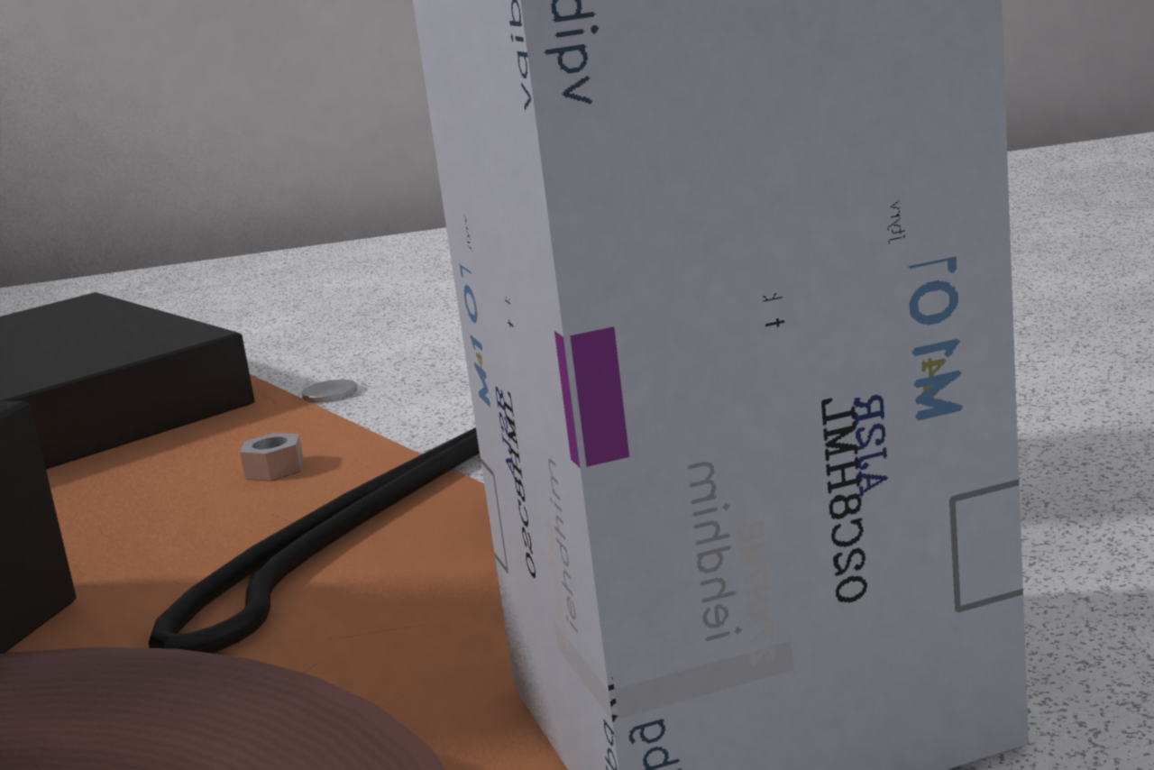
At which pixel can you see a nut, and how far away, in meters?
[271,456], 0.431 meters

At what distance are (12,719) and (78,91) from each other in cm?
55.6

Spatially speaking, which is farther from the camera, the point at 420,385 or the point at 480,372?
the point at 420,385

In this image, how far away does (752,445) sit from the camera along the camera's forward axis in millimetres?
226

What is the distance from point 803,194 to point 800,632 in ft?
0.224

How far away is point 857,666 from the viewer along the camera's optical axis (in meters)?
0.241

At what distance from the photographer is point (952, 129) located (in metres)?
0.223

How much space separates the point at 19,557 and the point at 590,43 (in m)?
0.211

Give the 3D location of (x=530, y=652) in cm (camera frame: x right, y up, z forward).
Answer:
(-0.8, -4.9, 27.6)

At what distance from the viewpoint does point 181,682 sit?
28.2 cm

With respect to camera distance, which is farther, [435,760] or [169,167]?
[169,167]

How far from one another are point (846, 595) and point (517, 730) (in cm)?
7.7

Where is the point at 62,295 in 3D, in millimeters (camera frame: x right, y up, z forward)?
(-245, 43, 725)

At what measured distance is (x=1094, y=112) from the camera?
0.823 meters

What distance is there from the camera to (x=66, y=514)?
42.7cm

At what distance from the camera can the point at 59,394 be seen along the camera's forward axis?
18.36 inches

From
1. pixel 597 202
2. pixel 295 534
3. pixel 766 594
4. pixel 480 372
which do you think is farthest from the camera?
pixel 295 534

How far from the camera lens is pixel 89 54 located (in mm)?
770
